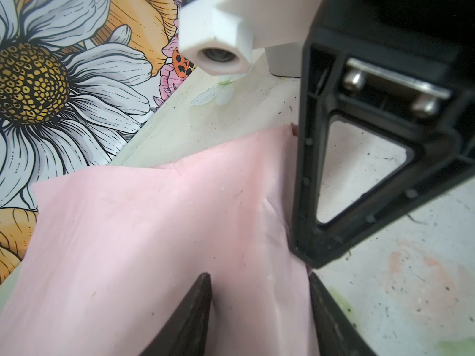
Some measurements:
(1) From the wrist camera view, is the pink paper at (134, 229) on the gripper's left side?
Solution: Yes.
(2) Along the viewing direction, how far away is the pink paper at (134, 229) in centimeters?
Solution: Around 11.7 centimeters.
